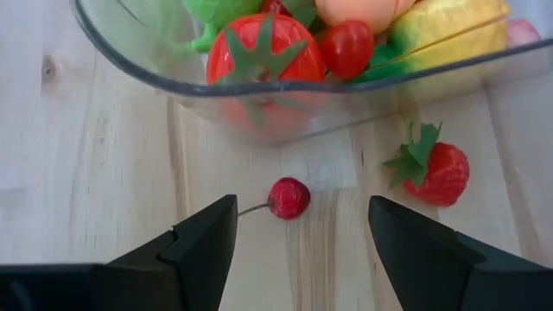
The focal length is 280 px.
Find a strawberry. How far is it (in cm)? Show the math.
Position in the image: (435, 173)
Edge pixels: (412, 194), (446, 143)
Size in pixels = sqrt((446 - 412)^2 + (194 - 143)^2) = 61 px
Real size: about 3.1 cm
Depth = focal length * real size / size in pixels = 280 * 3.1 / 61 = 14.2 cm
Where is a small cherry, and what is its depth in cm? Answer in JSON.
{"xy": [289, 198], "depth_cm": 15.2}
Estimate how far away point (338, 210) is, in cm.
15.8
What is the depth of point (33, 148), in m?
0.156
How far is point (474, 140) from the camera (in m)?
0.167
